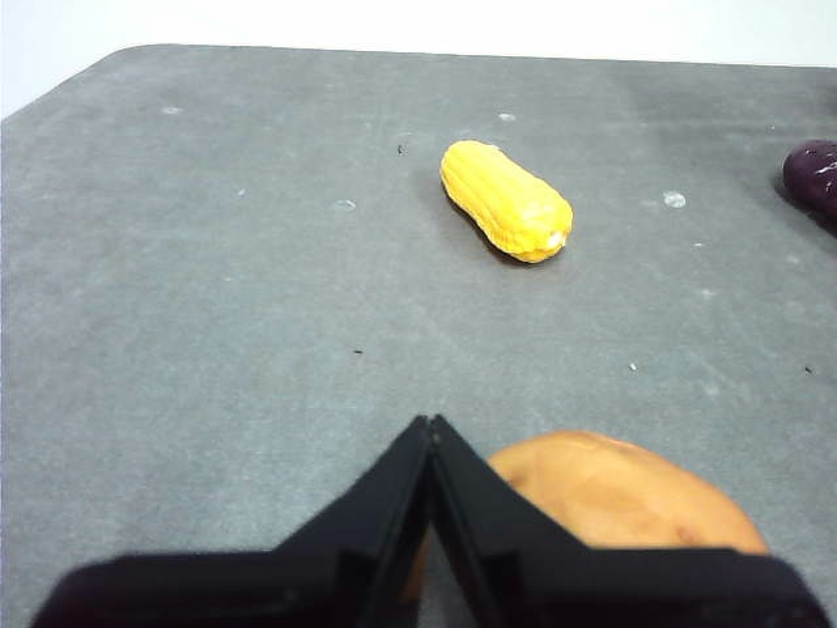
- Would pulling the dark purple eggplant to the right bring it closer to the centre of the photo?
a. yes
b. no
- b
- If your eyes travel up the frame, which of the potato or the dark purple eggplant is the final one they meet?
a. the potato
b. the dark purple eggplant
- b
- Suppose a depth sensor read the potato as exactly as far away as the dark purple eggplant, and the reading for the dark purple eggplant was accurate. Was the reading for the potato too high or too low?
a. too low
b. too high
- b
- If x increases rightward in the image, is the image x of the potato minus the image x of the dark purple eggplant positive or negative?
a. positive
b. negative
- b
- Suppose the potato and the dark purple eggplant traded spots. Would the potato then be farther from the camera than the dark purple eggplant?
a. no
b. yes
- b
